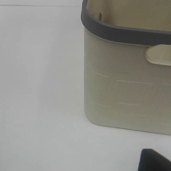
[request] How far is it from the fingertips to the beige bin at (136, 94) (mm)?
[reply] 234
